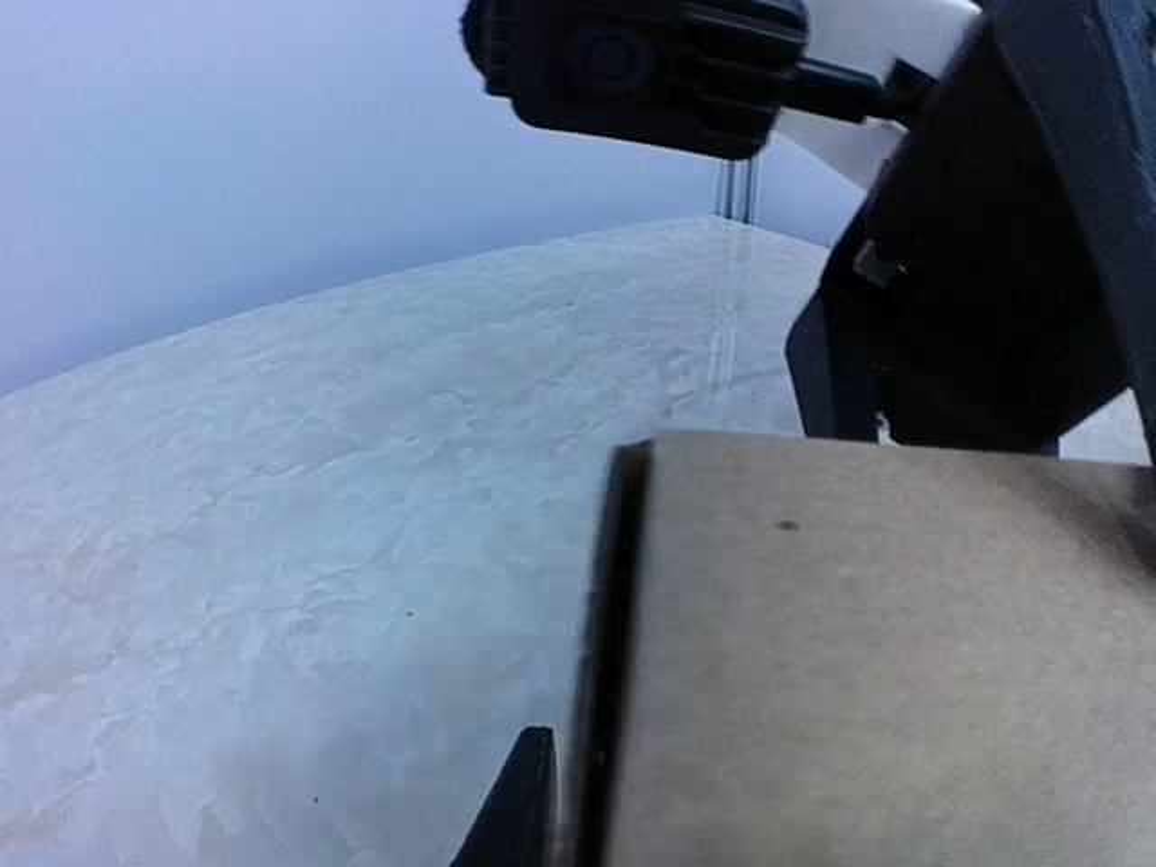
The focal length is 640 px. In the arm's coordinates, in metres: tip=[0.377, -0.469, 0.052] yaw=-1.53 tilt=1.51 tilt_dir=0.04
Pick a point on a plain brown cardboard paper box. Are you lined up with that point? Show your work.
Plain brown cardboard paper box: at (869, 654)
Spot straight below the gripper: (585, 848)
Error right in the picture ≈ 0.024 m
Error up in the picture ≈ -0.023 m (measured parallel to the ground, though from here the point appears above the landing spot)
Picture right, in the arm's axes = (cos(yaw), sin(yaw)) = (cos(-1.53), sin(-1.53)) = (0.041, -0.999)
Picture up, in the arm's axes = (-sin(yaw), cos(yaw)) = (0.999, 0.041)
Move = error right × picture right + error up × picture up = 0.024 × (0.041, -0.999) + (-0.023) × (0.999, 0.041) = (-0.022, -0.025) m
Goal = tip + move = (0.377, -0.469) + (-0.022, -0.025) = (0.355, -0.494) m
Distance to move = √((-0.022)² + (-0.025)²) = 0.033 m
Lined up (within 0.02 m)? 0.033 ≥ 0.02, so no
